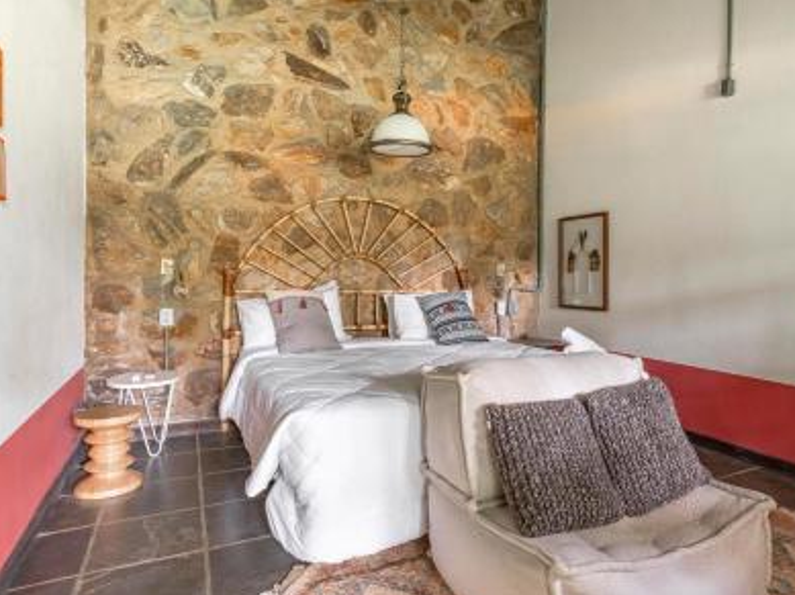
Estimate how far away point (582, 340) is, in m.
2.89
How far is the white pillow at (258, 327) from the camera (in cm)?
346.7
